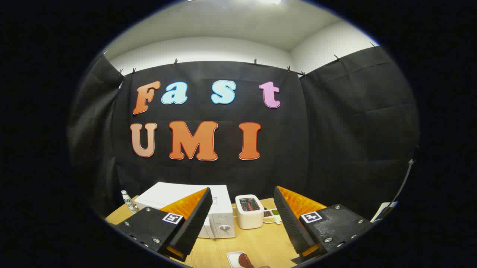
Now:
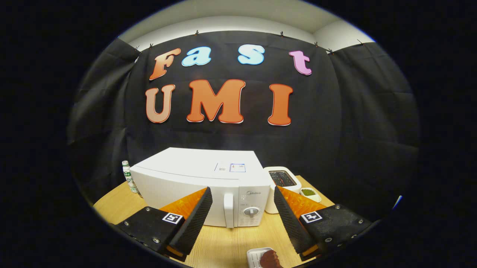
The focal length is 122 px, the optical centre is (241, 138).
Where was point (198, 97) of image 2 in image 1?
[177, 137]
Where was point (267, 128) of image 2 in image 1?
[238, 162]
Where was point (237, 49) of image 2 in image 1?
[211, 86]
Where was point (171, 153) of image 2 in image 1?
[160, 187]
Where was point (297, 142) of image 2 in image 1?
[267, 171]
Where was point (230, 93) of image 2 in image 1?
[204, 135]
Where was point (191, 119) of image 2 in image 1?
[173, 156]
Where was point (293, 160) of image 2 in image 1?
[262, 188]
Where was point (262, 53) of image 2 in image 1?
[233, 90]
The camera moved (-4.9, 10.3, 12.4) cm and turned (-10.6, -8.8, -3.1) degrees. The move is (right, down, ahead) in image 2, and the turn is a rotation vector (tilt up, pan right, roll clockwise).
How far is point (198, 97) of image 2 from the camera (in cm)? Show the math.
Same point in image 1: (177, 137)
Lens distortion: too large to triangulate
Estimated depth ≈ 63.7 cm
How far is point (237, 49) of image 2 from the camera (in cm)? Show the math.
Same point in image 1: (211, 86)
Lens distortion: too large to triangulate
Estimated depth ≈ 58.7 cm
